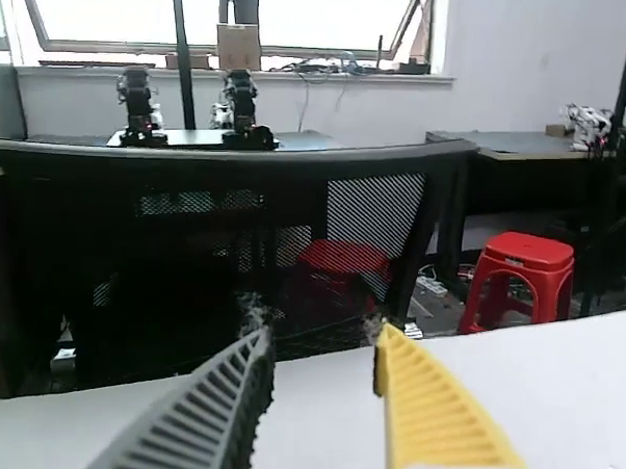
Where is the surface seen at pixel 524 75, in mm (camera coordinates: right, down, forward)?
(942, -709, 2138)

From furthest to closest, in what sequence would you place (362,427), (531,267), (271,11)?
(271,11) > (531,267) > (362,427)

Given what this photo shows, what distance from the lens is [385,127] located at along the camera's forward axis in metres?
2.063

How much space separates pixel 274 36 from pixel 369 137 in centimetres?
57.3

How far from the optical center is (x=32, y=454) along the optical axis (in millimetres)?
312

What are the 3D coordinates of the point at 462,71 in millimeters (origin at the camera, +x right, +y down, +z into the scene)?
(642, -703, 2061)

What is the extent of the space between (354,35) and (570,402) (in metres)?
1.861

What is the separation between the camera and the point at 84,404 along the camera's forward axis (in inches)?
14.13

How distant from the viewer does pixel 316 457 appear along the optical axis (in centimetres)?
31.4

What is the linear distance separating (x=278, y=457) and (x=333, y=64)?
5.997ft

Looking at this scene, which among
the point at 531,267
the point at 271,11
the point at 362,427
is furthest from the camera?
the point at 271,11

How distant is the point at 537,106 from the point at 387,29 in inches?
31.25

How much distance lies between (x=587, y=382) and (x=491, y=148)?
4.869 ft

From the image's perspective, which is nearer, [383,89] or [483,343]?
[483,343]

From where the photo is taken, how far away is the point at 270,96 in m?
1.893

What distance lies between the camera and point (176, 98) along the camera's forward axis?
185.8 centimetres

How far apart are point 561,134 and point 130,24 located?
1.841 m

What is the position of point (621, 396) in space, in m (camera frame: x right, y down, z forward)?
(0.254, 0.134, 0.393)

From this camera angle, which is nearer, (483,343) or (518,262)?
(483,343)

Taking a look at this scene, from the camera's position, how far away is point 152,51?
1.805 metres

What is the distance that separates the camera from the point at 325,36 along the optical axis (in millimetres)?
1952

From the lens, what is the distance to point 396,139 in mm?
2101

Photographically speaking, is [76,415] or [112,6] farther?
[112,6]
